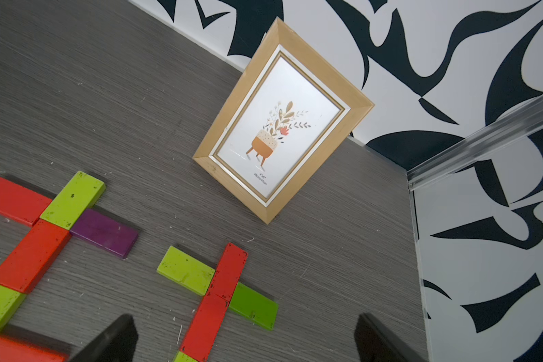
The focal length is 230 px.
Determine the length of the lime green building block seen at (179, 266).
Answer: My estimate is 5.9 cm.
